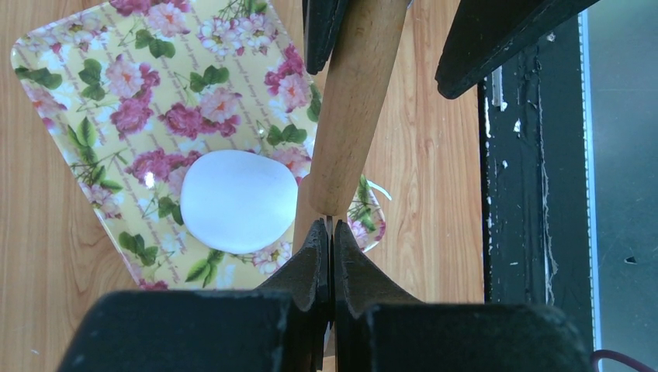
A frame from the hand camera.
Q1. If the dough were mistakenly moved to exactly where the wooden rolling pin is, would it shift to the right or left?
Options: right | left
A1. right

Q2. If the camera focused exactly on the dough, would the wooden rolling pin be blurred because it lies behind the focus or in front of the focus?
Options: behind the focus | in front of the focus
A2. in front of the focus

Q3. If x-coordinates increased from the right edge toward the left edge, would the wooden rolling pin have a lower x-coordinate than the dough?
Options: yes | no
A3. yes

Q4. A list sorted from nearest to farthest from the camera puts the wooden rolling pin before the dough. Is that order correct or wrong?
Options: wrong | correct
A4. correct

